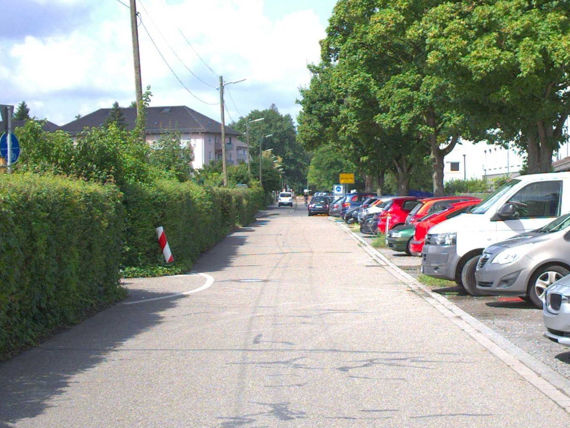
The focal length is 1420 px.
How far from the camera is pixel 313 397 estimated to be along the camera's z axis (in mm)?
10897

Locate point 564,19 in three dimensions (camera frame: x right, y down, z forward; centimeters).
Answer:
(436, -301, 2201)

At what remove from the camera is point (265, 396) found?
11.0 m

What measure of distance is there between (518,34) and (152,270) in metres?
9.27

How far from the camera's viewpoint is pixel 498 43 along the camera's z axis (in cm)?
2206

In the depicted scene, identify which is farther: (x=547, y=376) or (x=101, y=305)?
(x=101, y=305)

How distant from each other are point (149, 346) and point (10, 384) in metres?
3.05

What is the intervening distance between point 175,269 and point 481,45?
28.1ft

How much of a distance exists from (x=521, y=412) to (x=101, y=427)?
3009 mm

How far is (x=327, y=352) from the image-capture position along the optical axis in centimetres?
1400

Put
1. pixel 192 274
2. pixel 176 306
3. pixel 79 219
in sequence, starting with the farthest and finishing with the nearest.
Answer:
pixel 192 274, pixel 176 306, pixel 79 219

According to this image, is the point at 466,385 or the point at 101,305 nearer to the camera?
the point at 466,385

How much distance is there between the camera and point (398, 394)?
436 inches

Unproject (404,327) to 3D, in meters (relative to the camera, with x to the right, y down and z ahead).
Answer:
(1.42, 1.34, 16.78)

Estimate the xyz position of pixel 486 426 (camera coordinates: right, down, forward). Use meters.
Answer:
(1.36, 1.42, 9.51)

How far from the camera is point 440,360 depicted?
13.4m

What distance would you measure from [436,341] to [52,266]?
421 cm

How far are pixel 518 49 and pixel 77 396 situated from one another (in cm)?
1337

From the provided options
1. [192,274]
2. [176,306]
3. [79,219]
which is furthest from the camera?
[192,274]

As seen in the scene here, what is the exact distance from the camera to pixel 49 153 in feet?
88.9

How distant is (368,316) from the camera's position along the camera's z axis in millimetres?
18346

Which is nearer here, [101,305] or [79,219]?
[79,219]

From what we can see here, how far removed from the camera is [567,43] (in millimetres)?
21917
